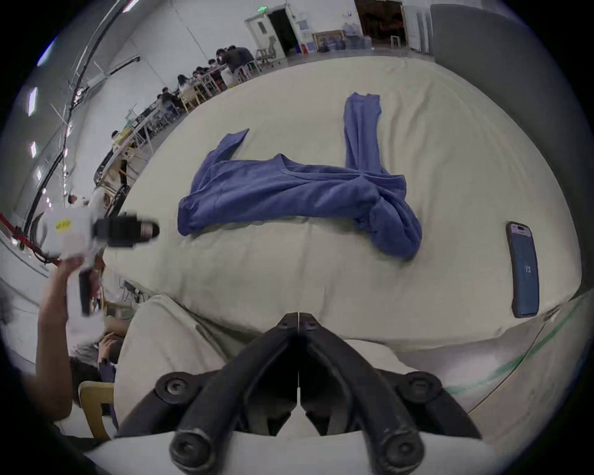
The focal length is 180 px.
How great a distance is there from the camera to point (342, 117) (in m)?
0.35

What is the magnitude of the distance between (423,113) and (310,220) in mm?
412

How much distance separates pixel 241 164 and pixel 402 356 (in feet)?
1.38

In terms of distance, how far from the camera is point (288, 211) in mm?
260

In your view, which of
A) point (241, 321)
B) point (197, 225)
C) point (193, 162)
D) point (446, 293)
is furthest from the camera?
point (193, 162)

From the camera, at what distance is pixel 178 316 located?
0.25 m

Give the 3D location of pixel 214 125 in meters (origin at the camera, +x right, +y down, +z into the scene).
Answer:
(-0.351, -0.479, 0.596)

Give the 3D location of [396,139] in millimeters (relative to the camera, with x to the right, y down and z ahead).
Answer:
(192, -189, 271)

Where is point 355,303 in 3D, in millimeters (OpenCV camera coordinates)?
(66, 75, 185)

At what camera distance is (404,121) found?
28.9 cm

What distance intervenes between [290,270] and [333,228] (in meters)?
0.08

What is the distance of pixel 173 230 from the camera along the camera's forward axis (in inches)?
14.07

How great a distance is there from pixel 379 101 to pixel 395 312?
497mm

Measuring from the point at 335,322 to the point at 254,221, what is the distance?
7.64 inches

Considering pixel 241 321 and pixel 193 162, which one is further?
pixel 193 162

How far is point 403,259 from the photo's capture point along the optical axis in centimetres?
18.9

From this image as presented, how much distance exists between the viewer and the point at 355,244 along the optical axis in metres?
0.21

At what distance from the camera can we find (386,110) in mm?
322

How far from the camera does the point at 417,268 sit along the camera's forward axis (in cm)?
17.7

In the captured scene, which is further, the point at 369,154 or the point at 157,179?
the point at 157,179

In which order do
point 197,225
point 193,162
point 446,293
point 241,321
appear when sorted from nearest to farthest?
point 446,293, point 241,321, point 197,225, point 193,162

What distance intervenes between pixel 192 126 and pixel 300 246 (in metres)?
1.02

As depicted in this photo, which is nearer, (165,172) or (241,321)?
(241,321)
